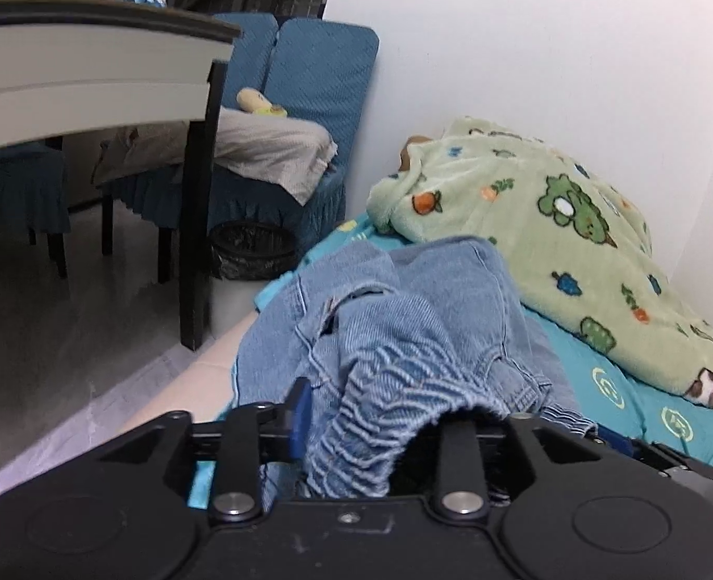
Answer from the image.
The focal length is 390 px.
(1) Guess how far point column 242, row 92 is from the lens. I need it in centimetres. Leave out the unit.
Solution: 106.0
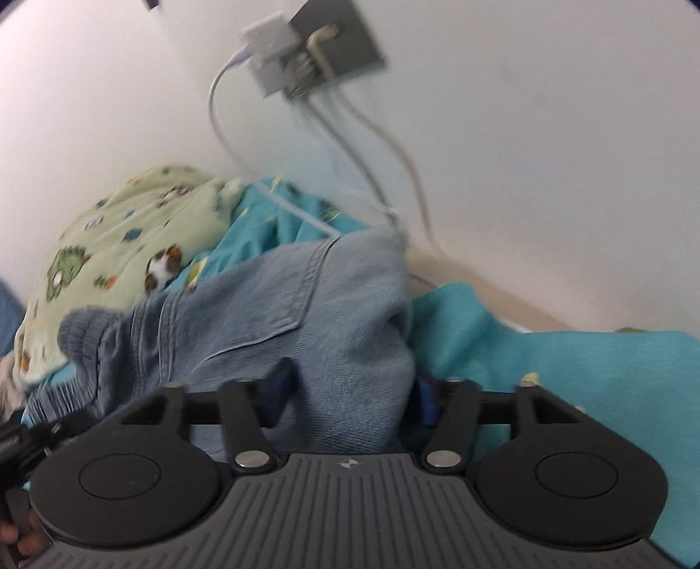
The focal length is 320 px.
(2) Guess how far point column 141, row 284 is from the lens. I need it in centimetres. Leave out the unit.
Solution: 52.5
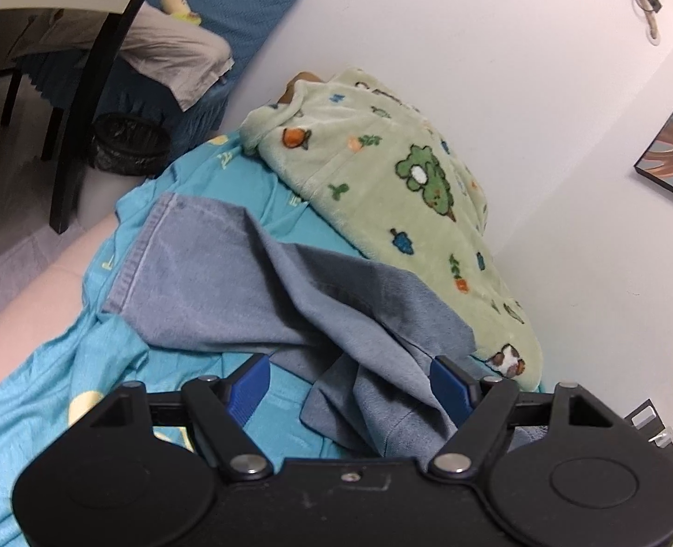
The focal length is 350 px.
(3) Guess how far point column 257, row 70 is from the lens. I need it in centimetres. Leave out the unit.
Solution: 103.5
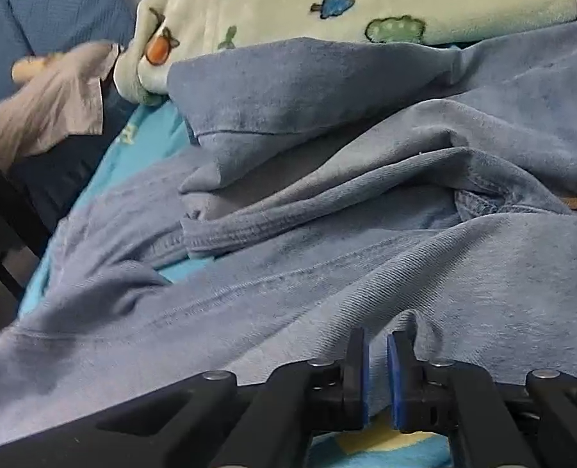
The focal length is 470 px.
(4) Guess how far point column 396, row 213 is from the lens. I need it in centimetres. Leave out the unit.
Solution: 27.7
